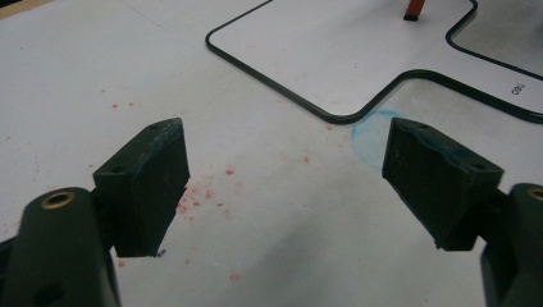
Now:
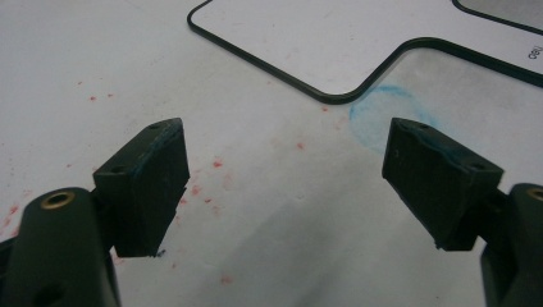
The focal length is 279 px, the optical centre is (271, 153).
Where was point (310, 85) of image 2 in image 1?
[317, 105]
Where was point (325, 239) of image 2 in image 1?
[327, 244]
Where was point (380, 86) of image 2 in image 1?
[380, 110]
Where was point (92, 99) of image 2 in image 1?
[114, 106]
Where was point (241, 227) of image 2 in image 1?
[250, 229]
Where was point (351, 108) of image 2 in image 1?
[353, 128]
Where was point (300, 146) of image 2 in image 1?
[306, 160]
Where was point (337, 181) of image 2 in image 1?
[339, 192]
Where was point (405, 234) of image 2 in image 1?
[399, 243]
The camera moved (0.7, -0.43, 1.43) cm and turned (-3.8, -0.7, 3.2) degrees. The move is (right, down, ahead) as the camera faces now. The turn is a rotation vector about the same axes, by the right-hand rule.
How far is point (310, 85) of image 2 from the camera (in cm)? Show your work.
Same point in image 1: (317, 105)
Lens distortion: small
Corrected for the turn = (317, 105) rotated by (3.8, 0.7, -3.2) degrees = (318, 83)
Disparity in x = 318 − 310 = 8 px, too small to triangulate
Depth by eye ≈ 16.9 cm
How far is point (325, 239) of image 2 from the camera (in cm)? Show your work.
Same point in image 1: (327, 244)
Lens distortion: small
Corrected for the turn = (327, 244) rotated by (3.8, 0.7, -3.2) degrees = (334, 221)
Disparity in y = 221 − 239 = -18 px
Pixels from centre = 221 − 153 = 68 px
Depth = (focal length × move down − pixels from centre × move ahead) ÷ disparity = (279 × (-0.43) − 68 × 1.43) ÷ (-18) = (-119.97 − 97.24) ÷ (-18) = -217.21 ÷ (-18) = 12.1 cm
